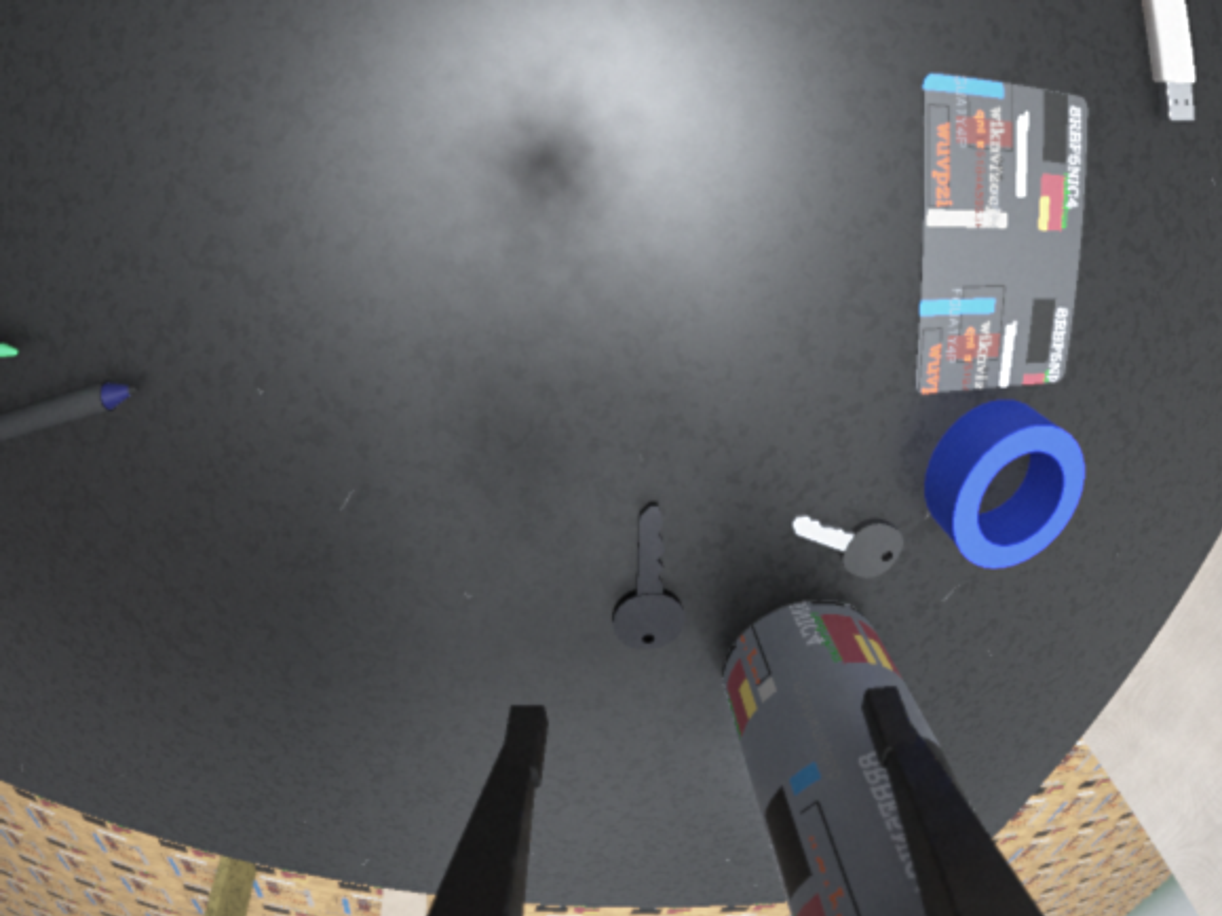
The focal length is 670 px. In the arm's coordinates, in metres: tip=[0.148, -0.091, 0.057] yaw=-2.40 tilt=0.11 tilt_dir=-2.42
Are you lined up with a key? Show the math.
Key: pixel (648, 596)
Where the gripper would land: (672, 573)
Gap right in the picture: about -0.007 m
Gap up in the picture: about -0.005 m
Picture right, in the arm's axes = (cos(yaw), sin(yaw)) = (cos(-2.40), sin(-2.40)) = (-0.737, -0.675)
Picture up, in the arm's axes = (-sin(yaw), cos(yaw)) = (0.675, -0.737)
Move = gap right * picture right + gap up * picture up = -0.007 * (-0.737, -0.675) + (-0.005) * (0.675, -0.737) = (0.002, 0.008) m
Target = tip + move = (0.148, -0.091) + (0.002, 0.008) = (0.150, -0.083) m
Length of the move = sqrt(0.002^2 + 0.008^2) = 0.008 m
Lined up (within 0.02 m)? 0.008 < 0.02, so yes
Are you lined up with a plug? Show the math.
Plug: pixel (1170, 58)
Where the gripper would land: (672, 573)
Gap right in the picture: about 0.144 m
Gap up in the picture: about 0.161 m
Picture right, in the arm's axes = (cos(yaw), sin(yaw)) = (cos(-2.40), sin(-2.40)) = (-0.737, -0.675)
Picture up, in the arm's axes = (-sin(yaw), cos(yaw)) = (0.675, -0.737)
Move = gap right * picture right + gap up * picture up = 0.144 * (-0.737, -0.675) + 0.161 * (0.675, -0.737) = (0.003, -0.216) m
Target = tip + move = (0.148, -0.091) + (0.003, -0.216) = (0.151, -0.307) m
Length of the move = sqrt(0.003^2 + (-0.216)^2) = 0.216 m
Lined up (within 0.02 m)? 0.216 >= 0.02, so no
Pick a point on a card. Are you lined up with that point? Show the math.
Card: pixel (997, 233)
Where the gripper would land: (672, 573)
Gap right in the picture: about 0.088 m
Gap up in the picture: about 0.098 m
Picture right, in the arm's axes = (cos(yaw), sin(yaw)) = (cos(-2.40), sin(-2.40)) = (-0.737, -0.675)
Picture up, in the arm's axes = (-sin(yaw), cos(yaw)) = (0.675, -0.737)
Move = gap right * picture right + gap up * picture up = 0.088 * (-0.737, -0.675) + 0.098 * (0.675, -0.737) = (0.001, -0.132) m
Target = tip + move = (0.148, -0.091) + (0.001, -0.132) = (0.149, -0.223) m
Length of the move = sqrt(0.001^2 + (-0.132)^2) = 0.132 m
Lined up (within 0.02 m)? 0.132 >= 0.02, so no
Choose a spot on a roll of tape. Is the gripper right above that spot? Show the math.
Roll of tape: pixel (976, 463)
Where the gripper would land: (672, 573)
Gap right in the picture: about 0.080 m
Gap up in the picture: about 0.039 m
Picture right, in the arm's axes = (cos(yaw), sin(yaw)) = (cos(-2.40), sin(-2.40)) = (-0.737, -0.675)
Picture up, in the arm's axes = (-sin(yaw), cos(yaw)) = (0.675, -0.737)
Move = gap right * picture right + gap up * picture up = 0.080 * (-0.737, -0.675) + 0.039 * (0.675, -0.737) = (-0.033, -0.083) m
Target = tip + move = (0.148, -0.091) + (-0.033, -0.083) = (0.115, -0.174) m
Length of the move = sqrt((-0.033)^2 + (-0.083)^2) = 0.089 m
Lined up (within 0.02 m)? 0.089 >= 0.02, so no
